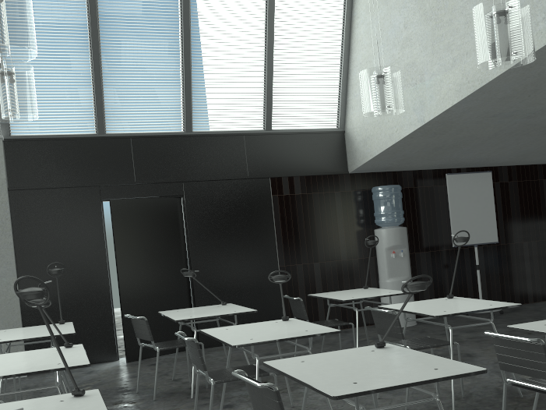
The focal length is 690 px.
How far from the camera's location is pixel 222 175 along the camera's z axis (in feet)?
27.4

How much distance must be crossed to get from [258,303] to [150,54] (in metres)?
3.16

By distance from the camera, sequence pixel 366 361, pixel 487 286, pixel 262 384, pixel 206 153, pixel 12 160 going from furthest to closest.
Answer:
1. pixel 487 286
2. pixel 206 153
3. pixel 12 160
4. pixel 366 361
5. pixel 262 384

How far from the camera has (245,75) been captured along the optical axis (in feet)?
27.4

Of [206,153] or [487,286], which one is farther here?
[487,286]

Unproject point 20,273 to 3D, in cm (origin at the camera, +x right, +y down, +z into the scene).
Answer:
(-271, 74, 757)

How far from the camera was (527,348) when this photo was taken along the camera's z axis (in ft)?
10.6

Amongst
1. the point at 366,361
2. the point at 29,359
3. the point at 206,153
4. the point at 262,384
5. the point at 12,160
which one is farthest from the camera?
the point at 206,153

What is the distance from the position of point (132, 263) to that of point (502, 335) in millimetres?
5209

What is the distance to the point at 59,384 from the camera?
390 centimetres

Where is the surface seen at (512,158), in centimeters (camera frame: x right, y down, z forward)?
(324, -63, 923)

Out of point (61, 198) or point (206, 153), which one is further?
point (206, 153)

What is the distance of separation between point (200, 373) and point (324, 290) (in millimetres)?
4240

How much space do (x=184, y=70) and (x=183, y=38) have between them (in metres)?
0.35

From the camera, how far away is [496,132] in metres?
7.75

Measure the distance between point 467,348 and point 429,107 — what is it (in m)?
2.44

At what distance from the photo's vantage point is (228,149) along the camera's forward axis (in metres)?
8.39

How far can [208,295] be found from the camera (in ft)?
26.9

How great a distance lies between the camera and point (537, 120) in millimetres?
7474

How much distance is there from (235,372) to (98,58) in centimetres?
556

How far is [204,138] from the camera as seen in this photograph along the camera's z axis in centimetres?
831

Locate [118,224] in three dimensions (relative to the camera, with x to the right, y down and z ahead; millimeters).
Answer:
(-1696, 214, 7719)

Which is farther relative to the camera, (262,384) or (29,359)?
(29,359)
